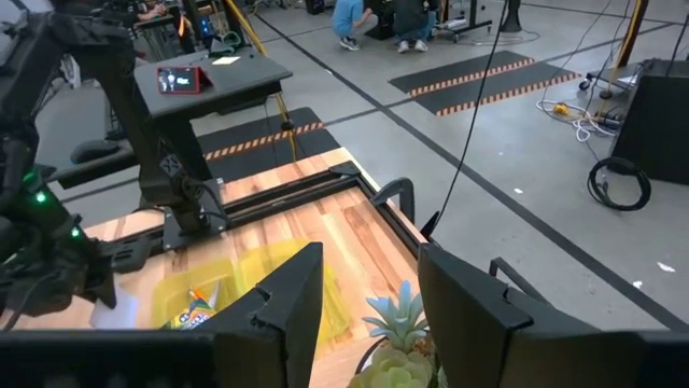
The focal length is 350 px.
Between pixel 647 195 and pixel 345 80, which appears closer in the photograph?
pixel 647 195

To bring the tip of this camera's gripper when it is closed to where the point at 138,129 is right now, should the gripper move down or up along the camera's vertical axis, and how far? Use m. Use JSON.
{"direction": "up", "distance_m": 0.126}

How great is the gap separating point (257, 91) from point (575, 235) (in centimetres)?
157.7

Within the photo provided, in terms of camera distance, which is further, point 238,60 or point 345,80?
point 345,80

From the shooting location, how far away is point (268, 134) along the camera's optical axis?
2867 millimetres

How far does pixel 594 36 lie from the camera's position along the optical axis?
372.6 centimetres

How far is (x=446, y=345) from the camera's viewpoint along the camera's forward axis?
0.283 ft

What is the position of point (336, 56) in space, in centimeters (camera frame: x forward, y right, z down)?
(443.2, -6.4, -176.4)

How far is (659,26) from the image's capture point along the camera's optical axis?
3483 millimetres

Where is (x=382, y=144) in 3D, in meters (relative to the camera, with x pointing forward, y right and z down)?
(2.572, 0.304, -0.371)

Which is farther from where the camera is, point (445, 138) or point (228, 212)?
point (445, 138)

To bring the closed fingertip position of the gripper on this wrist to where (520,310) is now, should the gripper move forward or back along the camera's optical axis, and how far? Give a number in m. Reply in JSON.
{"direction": "back", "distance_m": 0.045}

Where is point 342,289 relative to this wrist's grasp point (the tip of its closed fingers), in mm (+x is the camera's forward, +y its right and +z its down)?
(475, -8, 138)

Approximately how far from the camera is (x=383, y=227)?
0.685m

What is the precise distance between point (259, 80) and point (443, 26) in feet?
13.250

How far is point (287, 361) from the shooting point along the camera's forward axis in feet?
0.204

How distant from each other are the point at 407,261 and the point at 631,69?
310.5 cm

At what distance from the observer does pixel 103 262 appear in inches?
17.75

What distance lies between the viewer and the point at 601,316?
1322 mm

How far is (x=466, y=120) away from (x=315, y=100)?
1450 mm

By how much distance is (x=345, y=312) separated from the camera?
0.550 m

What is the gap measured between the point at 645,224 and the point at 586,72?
2011mm

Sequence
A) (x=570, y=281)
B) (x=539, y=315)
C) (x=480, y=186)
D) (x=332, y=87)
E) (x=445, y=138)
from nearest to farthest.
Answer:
1. (x=539, y=315)
2. (x=570, y=281)
3. (x=480, y=186)
4. (x=445, y=138)
5. (x=332, y=87)

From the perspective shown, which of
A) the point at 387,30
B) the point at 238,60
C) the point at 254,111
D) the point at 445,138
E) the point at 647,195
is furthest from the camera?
the point at 387,30

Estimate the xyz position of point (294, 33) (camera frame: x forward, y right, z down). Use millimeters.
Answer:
(5393, -728, -2501)

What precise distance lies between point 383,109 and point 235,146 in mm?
1295

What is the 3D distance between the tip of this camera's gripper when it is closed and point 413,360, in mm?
177
